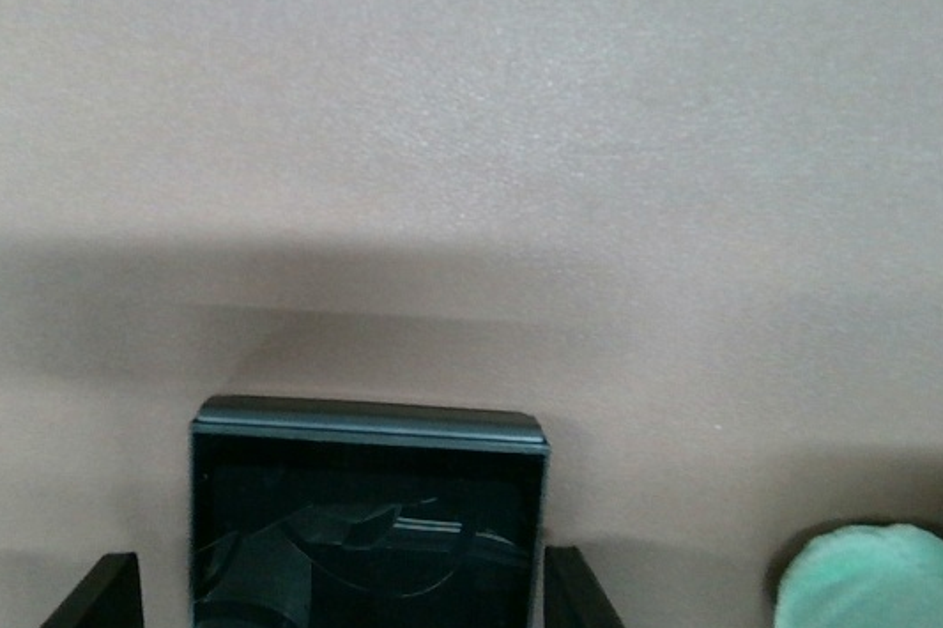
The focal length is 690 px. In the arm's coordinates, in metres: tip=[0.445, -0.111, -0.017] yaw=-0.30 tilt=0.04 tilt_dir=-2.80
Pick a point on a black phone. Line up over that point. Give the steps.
Black phone: pixel (368, 542)
Spot straight below the gripper: (343, 563)
Error right in the picture ≈ 0.007 m
Error up in the picture ≈ 0.018 m
Picture right, in the arm's axes = (cos(yaw), sin(yaw)) = (cos(-0.30), sin(-0.30)) = (0.955, -0.296)
Picture up, in the arm's axes = (-sin(yaw), cos(yaw)) = (0.296, 0.955)
Move = error right * picture right + error up * picture up = 0.007 * (0.955, -0.296) + 0.018 * (0.296, 0.955) = (0.012, 0.015) m
New position = tip + move = (0.445, -0.111) + (0.012, 0.015) = (0.457, -0.096) m
Distance to move = sqrt(0.012^2 + 0.015^2) = 0.019 m
Lined up before the move (within 0.02 m)? 0.019 < 0.02, so yes
